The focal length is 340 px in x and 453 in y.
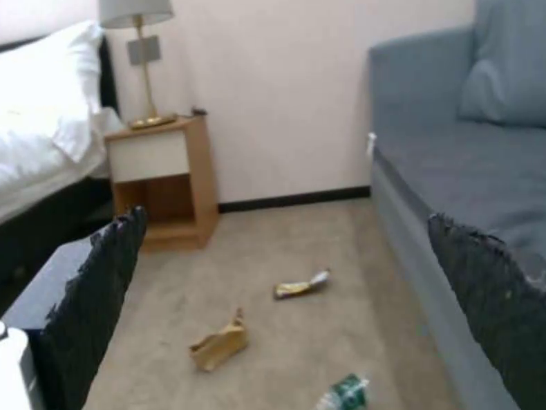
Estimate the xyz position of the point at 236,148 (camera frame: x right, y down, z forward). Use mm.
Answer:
(-206, -233, 1851)

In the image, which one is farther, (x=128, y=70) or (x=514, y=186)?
(x=128, y=70)

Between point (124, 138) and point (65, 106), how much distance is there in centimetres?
24.8

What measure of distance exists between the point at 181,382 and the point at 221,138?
1.160 metres

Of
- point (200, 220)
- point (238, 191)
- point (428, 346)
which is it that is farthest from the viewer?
point (238, 191)

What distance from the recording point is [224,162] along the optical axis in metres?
1.870

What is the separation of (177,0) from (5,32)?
0.982 metres

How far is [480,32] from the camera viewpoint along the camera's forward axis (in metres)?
1.435

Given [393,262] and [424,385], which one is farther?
[393,262]

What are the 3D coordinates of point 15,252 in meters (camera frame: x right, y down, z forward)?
(-0.870, 0.119, 1.081)

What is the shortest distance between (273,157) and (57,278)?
1779 millimetres

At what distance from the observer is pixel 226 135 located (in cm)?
184.2

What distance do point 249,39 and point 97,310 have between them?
5.844 ft

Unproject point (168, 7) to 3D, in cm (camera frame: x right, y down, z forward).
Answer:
(-47.0, -66.1, 149.9)

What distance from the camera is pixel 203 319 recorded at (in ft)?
3.621

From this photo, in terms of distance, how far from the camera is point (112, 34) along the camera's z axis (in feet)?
5.852

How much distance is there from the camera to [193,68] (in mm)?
1790

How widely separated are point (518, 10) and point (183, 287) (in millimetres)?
1424

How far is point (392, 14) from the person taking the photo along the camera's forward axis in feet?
5.427

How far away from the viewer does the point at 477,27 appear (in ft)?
4.770

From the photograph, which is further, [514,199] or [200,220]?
[200,220]

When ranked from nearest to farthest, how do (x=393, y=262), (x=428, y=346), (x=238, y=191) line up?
(x=428, y=346), (x=393, y=262), (x=238, y=191)

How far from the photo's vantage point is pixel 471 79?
1451 millimetres
